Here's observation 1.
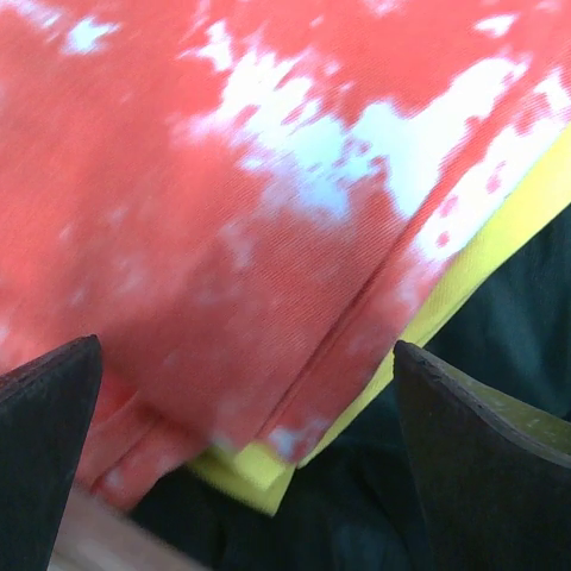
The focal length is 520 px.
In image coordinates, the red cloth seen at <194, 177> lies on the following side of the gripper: left.
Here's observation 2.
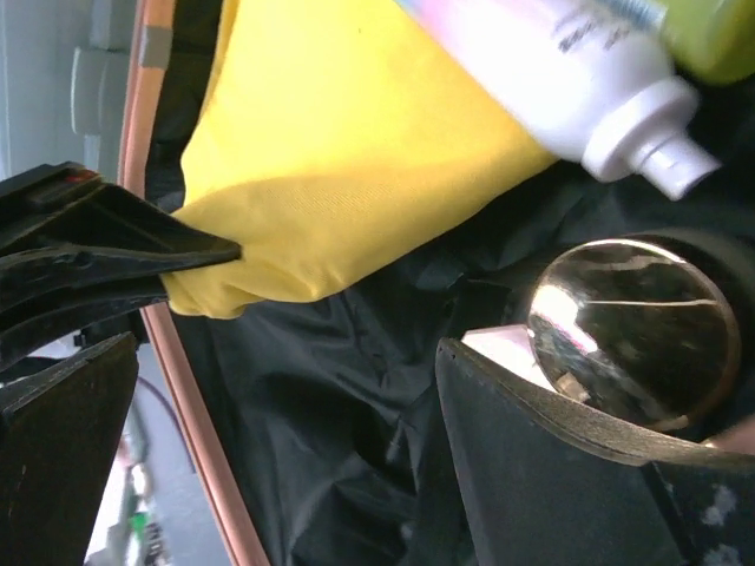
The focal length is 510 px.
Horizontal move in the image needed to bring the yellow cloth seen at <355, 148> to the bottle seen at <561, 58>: right.
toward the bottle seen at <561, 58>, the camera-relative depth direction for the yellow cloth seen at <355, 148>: closer
